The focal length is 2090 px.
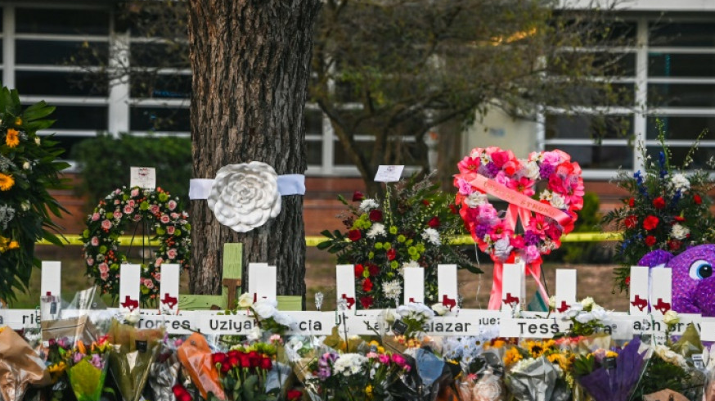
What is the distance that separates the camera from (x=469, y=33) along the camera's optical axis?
22390 mm

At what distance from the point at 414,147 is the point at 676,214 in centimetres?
1632

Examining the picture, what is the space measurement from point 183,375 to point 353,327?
0.93 meters

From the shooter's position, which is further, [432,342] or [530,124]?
[530,124]

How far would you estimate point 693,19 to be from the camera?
3097 cm

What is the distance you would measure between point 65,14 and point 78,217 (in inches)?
142

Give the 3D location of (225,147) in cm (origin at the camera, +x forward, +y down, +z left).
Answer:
(1052, -26, 66)

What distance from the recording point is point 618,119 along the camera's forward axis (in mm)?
24657

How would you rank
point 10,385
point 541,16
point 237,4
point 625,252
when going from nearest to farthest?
point 10,385 → point 237,4 → point 625,252 → point 541,16

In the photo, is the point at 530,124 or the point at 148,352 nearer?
the point at 148,352

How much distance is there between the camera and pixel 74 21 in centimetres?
3025

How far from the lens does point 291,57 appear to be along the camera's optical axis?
10.6 m

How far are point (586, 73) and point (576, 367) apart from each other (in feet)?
48.1

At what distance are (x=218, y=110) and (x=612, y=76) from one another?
1276cm

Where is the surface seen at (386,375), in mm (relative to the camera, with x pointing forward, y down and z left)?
(7567, 631, -105)

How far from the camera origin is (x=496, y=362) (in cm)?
775

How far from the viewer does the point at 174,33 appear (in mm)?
22311

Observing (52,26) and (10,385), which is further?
(52,26)

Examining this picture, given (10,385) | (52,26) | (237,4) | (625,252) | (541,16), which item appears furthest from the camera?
(52,26)

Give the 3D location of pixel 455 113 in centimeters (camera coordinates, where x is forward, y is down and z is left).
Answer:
(2283, -95, -107)

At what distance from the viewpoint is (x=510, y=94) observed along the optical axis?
872 inches

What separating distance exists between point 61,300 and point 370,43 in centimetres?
1384

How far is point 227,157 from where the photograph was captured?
10531 mm
